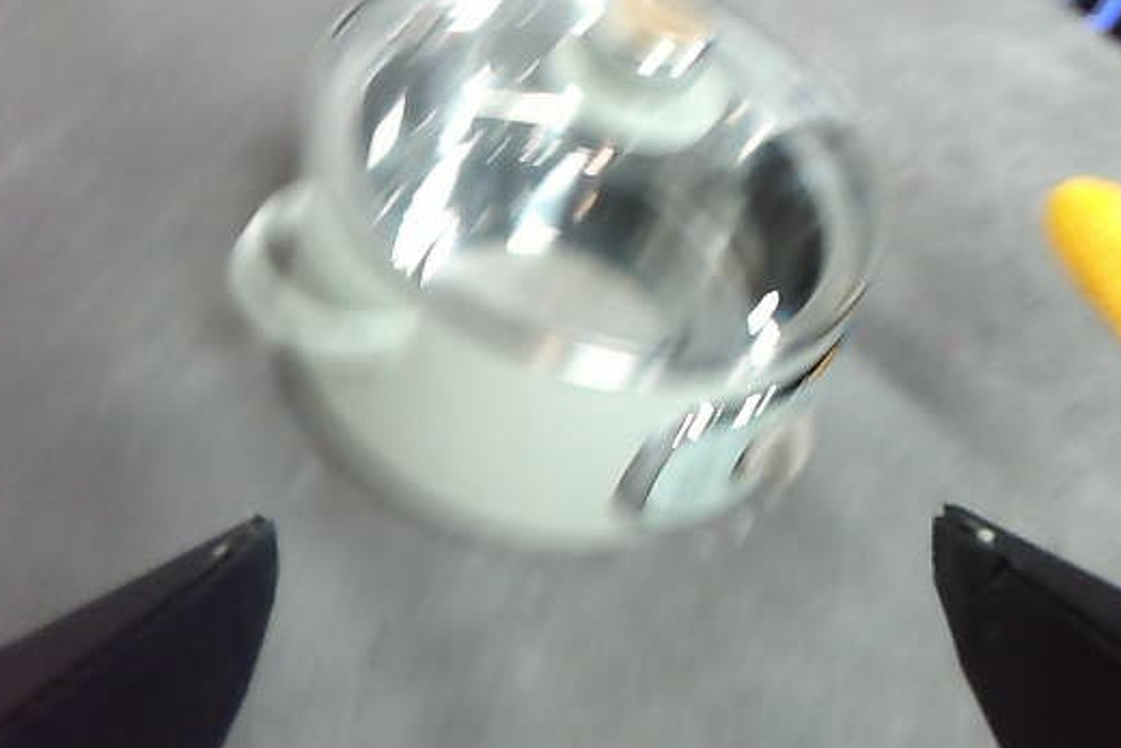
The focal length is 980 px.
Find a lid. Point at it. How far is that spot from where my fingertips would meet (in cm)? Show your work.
Where the fingertips would meet: at (606, 543), depth ≈ 13.3 cm
Lid: at (598, 253), depth ≈ 52.4 cm
Forward = object depth - fingertip depth = 52.4 - 13.3 = 39.1 cm
Right of the fingertips ≈ -0.4 cm
Down from the fingertips ≈ -7.7 cm
Straight-line distance = √(forward² + right² + down²) = √(39.1² + (-0.4)² + (-7.7)²) = 39.9 cm
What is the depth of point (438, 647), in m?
0.40
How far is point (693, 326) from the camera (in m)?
0.50
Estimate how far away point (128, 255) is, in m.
0.48
